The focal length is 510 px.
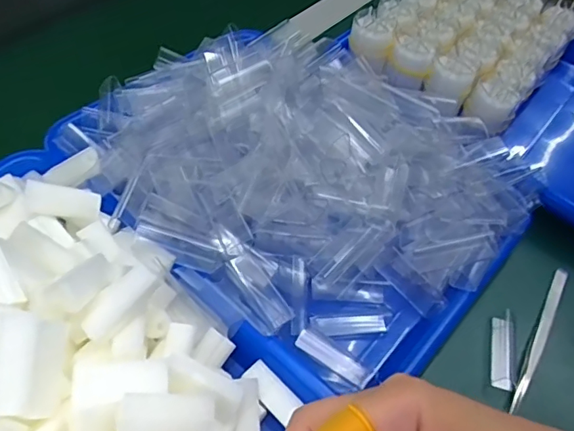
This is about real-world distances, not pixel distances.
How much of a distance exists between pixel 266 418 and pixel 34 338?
14.2cm

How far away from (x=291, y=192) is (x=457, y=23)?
257 mm

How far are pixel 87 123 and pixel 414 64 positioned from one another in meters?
0.289

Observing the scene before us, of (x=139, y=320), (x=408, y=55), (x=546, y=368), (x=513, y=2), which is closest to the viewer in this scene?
(x=139, y=320)

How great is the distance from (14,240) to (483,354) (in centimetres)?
31.9

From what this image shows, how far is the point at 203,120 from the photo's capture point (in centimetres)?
38.6

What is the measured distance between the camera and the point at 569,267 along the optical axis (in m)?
0.431

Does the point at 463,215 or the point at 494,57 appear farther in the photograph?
the point at 494,57

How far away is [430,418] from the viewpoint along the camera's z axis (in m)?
0.213

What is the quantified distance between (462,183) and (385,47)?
0.160m

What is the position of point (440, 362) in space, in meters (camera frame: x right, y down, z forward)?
(0.109, 0.105, 0.365)

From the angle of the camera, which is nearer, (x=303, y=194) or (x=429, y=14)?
(x=303, y=194)

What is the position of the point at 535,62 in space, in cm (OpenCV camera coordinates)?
(23.1, -14.3, 47.6)

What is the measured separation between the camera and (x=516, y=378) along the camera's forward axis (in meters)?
0.352

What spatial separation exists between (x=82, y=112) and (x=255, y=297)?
0.207 metres

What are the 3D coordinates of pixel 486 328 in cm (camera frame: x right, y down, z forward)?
(14.6, 8.2, 37.5)

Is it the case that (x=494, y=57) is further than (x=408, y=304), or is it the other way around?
(x=494, y=57)

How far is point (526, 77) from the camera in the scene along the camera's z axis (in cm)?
45.5

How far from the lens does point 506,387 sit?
0.349m

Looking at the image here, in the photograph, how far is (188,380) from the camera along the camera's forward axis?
0.883 feet

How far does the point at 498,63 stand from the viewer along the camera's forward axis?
0.466m

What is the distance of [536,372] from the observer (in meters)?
0.359

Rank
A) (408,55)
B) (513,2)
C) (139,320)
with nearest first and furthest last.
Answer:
(139,320) → (408,55) → (513,2)
